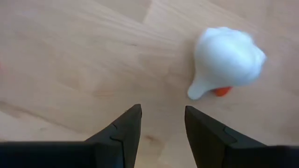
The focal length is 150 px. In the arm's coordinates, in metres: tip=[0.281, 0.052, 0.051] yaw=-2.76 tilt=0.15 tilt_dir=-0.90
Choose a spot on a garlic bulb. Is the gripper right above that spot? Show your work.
Garlic bulb: at (228, 59)
Going straight down, the gripper lands at: (162, 89)
Offset right in the picture ≈ 0.046 m
Offset up in the picture ≈ 0.036 m
Picture right, in the arm's axes = (cos(yaw), sin(yaw)) = (cos(-2.76), sin(-2.76)) = (-0.928, -0.372)
Picture up, in the arm's axes = (-sin(yaw), cos(yaw)) = (0.372, -0.928)
Move = offset right × picture right + offset up × picture up = 0.046 × (-0.928, -0.372) + 0.036 × (0.372, -0.928) = (-0.029, -0.051) m
Target = tip + move = (0.281, 0.052) + (-0.029, -0.051) = (0.252, 0.001) m
Distance to move = √((-0.029)² + (-0.051)²) = 0.059 m
Lined up (within 0.02 m)? 0.059 ≥ 0.02, so no
